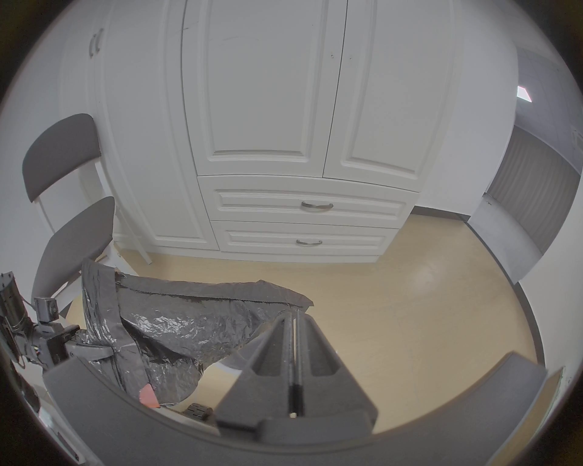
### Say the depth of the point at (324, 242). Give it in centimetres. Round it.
66 centimetres

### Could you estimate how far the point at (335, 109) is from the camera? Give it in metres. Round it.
0.33 metres

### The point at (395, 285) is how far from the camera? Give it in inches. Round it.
27 inches

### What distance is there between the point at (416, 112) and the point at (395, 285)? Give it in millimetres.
746 millimetres

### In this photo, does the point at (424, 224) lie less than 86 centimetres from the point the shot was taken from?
No

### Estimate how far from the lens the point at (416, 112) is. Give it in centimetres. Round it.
30 centimetres

